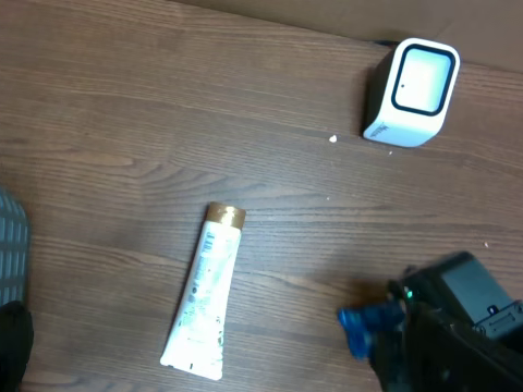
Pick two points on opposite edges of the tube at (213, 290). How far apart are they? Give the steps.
True span ≈ 20.9 cm
Endpoints: (189, 371), (238, 209)
Span in pixels = sqrt((238 - 189)^2 + (371 - 209)^2) = 169 px
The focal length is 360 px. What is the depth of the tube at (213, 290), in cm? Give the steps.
Depth = focal length * true span / span in pixels = 360 * 20.9 / 169 = 44.5 cm
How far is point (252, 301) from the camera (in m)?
0.469
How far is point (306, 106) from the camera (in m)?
0.523
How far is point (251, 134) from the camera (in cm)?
50.8
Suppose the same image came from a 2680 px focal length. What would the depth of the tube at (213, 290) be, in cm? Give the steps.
Depth = focal length * true span / span in pixels = 2680 * 20.9 / 169 = 331.4 cm
